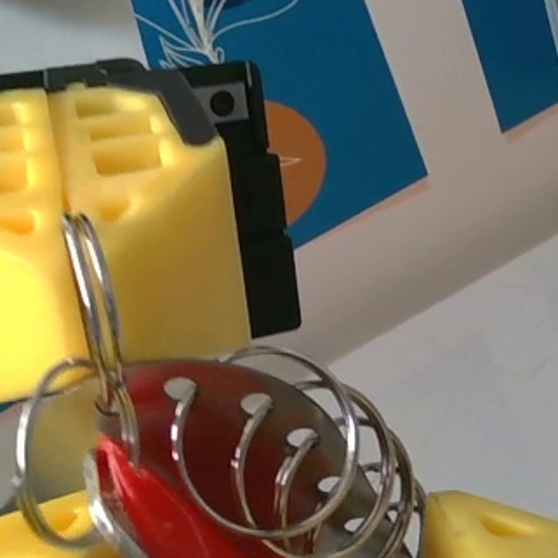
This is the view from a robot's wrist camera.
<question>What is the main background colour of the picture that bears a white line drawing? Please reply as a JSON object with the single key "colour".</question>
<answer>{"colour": "blue"}</answer>
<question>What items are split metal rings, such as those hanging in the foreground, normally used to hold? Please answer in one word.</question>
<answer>Keys</answer>
<question>How far across, left or right, is the spot at 212,555 from the jaws in centimeters?</question>
<answer>0.8 to the left</answer>
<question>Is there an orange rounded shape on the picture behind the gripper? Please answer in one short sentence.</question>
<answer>Yes, there is an orange rounded shape on the picture.</answer>
